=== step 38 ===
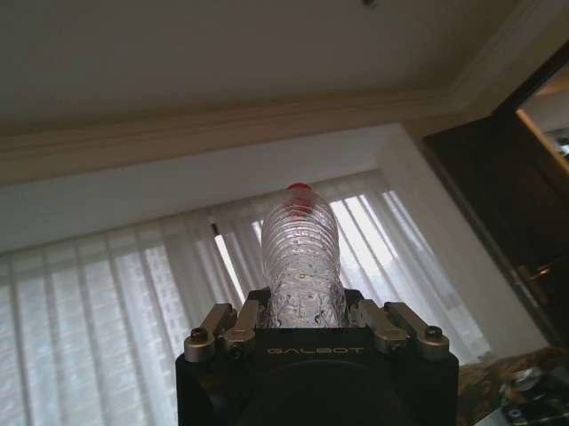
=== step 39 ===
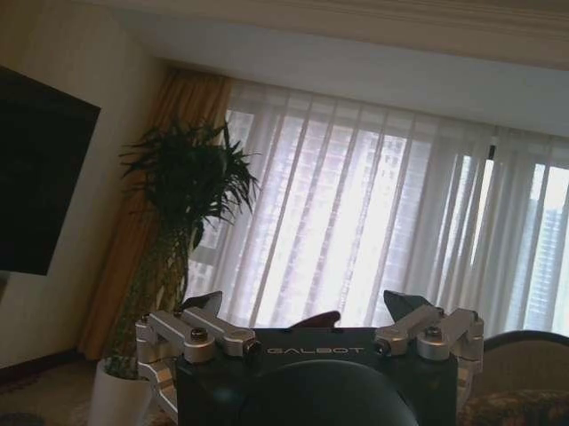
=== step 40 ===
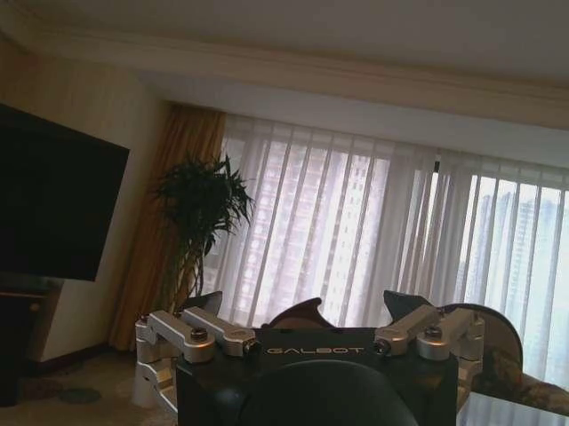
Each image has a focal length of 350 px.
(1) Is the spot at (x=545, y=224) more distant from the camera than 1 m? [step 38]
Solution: Yes.
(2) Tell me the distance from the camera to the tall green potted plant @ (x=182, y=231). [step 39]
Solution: Close to 1.88 m.
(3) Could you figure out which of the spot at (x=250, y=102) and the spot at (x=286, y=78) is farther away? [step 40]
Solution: the spot at (x=250, y=102)
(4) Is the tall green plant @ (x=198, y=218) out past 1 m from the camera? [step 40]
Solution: Yes.
